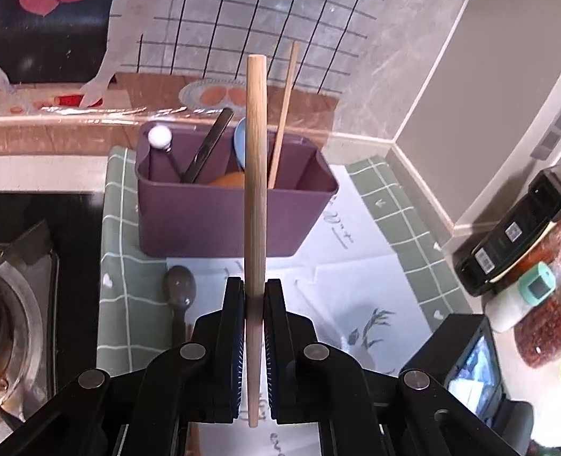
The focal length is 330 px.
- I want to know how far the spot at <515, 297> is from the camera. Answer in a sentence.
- Looking through the camera, the spot at <515, 297> is about 37.9 cm away.
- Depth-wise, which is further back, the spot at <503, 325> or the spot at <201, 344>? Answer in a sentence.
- Between the spot at <503, 325> and the spot at <201, 344>, the greater distance from the camera belongs to the spot at <503, 325>.
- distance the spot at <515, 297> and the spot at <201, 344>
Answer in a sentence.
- The spot at <515, 297> and the spot at <201, 344> are 47.4 cm apart.
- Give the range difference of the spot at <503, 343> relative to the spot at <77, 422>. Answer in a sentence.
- The spot at <503, 343> is more remote from the camera than the spot at <77, 422> by 35.0 cm.
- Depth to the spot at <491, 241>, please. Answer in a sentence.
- The camera sees the spot at <491, 241> at a depth of 40.4 cm.
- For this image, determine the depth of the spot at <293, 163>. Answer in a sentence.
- The distance between the lens and the spot at <293, 163> is 36.3 cm.
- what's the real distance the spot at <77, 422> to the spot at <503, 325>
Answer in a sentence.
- distance from the spot at <77, 422> to the spot at <503, 325> is roughly 53.0 cm
